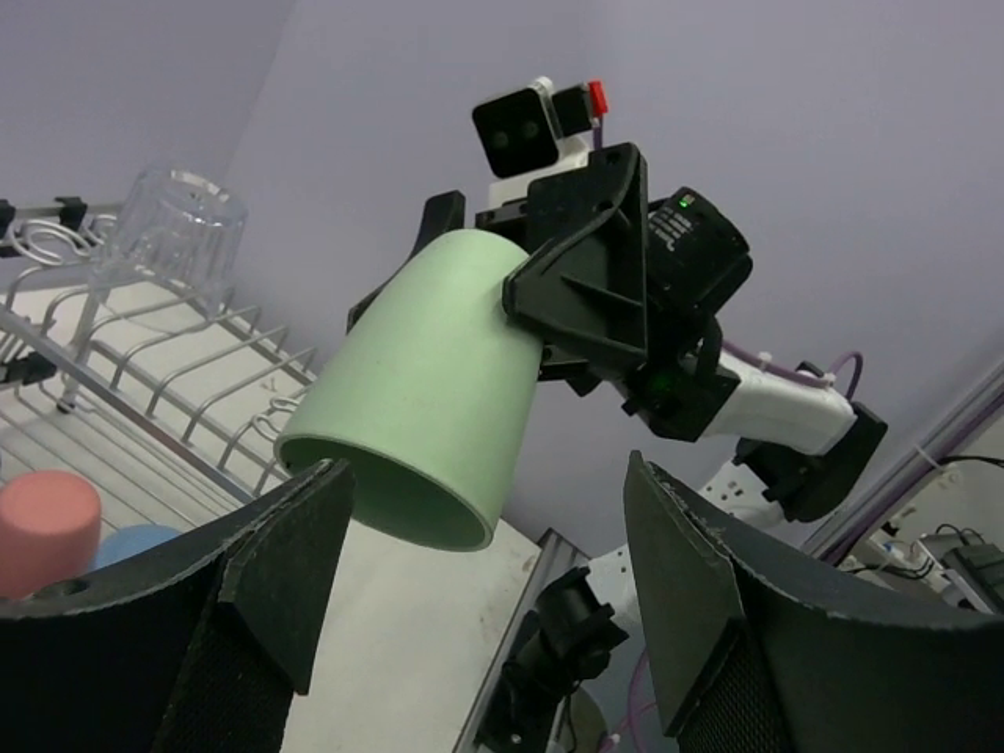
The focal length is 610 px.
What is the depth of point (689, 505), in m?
0.112
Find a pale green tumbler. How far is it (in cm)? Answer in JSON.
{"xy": [424, 396], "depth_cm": 17.9}
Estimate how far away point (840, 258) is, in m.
0.760
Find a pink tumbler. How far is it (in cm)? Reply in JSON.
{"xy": [50, 509], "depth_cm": 36.1}
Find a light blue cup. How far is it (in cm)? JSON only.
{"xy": [130, 537], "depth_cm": 35.1}
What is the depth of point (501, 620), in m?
0.736
